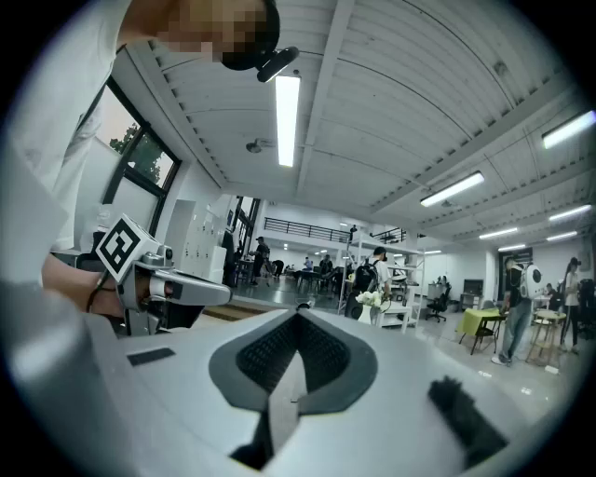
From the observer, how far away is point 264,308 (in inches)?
108.82

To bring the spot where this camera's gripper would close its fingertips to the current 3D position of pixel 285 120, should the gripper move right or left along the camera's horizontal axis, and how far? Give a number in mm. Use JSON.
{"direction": "left", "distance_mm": 154}

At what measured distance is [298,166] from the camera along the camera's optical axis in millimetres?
2316

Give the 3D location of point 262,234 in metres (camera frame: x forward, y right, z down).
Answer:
(4.113, -1.175, -0.152)

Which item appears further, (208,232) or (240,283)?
(240,283)

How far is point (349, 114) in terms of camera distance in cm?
123.9

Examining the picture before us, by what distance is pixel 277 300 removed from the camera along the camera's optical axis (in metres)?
3.17

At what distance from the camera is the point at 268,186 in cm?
316.2

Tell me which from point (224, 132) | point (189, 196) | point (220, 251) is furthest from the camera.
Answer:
point (220, 251)

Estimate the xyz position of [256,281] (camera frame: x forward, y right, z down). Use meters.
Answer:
(4.161, -1.395, 1.326)

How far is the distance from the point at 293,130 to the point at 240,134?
974 millimetres

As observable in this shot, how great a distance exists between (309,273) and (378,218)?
8.347 feet

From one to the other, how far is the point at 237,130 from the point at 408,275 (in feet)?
15.34

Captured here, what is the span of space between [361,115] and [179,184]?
2.76 meters

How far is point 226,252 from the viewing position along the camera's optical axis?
3.03m

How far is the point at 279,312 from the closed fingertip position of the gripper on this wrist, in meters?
0.01

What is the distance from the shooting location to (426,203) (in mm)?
1969

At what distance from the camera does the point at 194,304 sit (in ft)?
0.46

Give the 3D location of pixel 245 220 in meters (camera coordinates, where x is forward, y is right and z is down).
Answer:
(4.130, -1.725, -0.588)

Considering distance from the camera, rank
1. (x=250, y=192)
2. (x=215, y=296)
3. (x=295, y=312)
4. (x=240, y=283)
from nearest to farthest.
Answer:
1. (x=295, y=312)
2. (x=215, y=296)
3. (x=250, y=192)
4. (x=240, y=283)

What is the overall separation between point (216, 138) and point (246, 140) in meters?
0.51

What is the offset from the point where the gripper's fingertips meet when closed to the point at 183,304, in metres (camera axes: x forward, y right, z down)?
(0.026, -0.136, 0.026)

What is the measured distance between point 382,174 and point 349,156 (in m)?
0.73

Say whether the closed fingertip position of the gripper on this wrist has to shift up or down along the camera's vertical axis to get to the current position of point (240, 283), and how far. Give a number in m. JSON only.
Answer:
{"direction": "down", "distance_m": 1.236}

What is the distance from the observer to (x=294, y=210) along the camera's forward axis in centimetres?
431.6

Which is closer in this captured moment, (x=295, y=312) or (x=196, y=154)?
(x=295, y=312)
